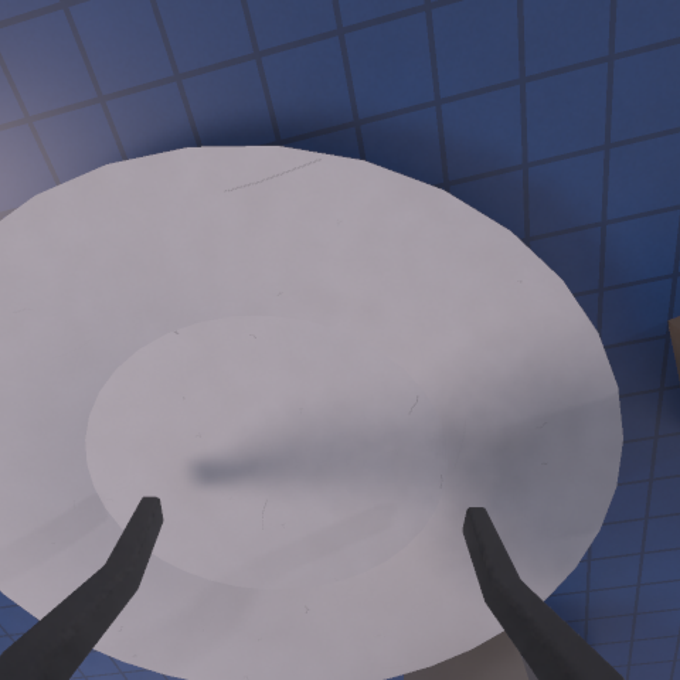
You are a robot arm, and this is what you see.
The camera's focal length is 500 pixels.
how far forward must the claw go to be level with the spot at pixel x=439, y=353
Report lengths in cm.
Measured along the approach axis, the fingertips are short of the spot at pixel x=439, y=353 by 0.7 centimeters.
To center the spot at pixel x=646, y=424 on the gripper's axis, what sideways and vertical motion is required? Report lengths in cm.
Getting the TCP in line with the spot at pixel x=646, y=424 takes 8.5 centimeters to the right and 1.7 centimeters up.
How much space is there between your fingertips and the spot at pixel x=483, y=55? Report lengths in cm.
The straight-line distance between the gripper tips and the spot at pixel x=483, y=55 is 10.4 centimeters.
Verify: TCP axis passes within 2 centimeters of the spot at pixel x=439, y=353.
no
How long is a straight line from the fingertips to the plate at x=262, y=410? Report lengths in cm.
The gap from the gripper tips to the plate at x=262, y=410 is around 2.9 centimeters.
